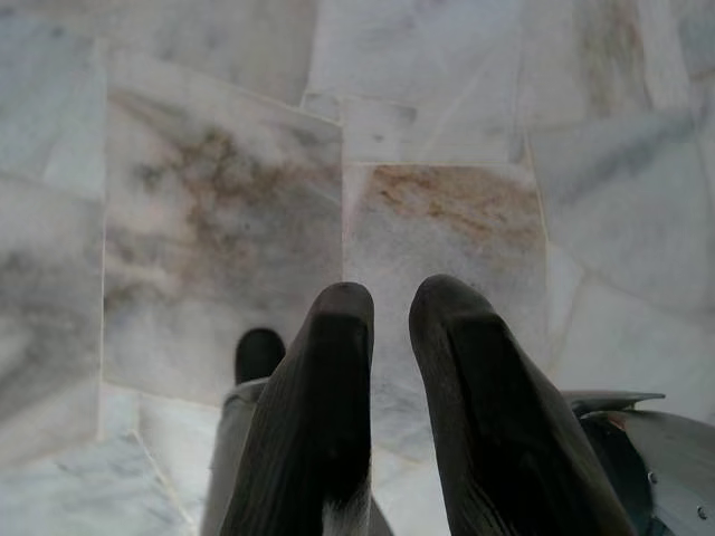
- How far away from the viewer does the spot at (649, 121) sit? Roughly is fine.
- Approx. 78 centimeters
- Give me the depth of the spot at (413, 231). Roughly is fine.
- Approx. 68 centimeters
- Next, the distance between the spot at (124, 47) and the spot at (508, 232). Roughly is fine.
- Approx. 61 centimeters
- Please estimate how far the spot at (649, 121) lies from the spot at (670, 102). Roughly is fine.
- Approx. 6 centimeters
- If I'm looking through this camera, how far away is the spot at (124, 47)? Roughly is fine.
- Approx. 62 centimeters
- Give me the depth of the spot at (508, 232). Roughly is fine.
- Approx. 71 centimeters
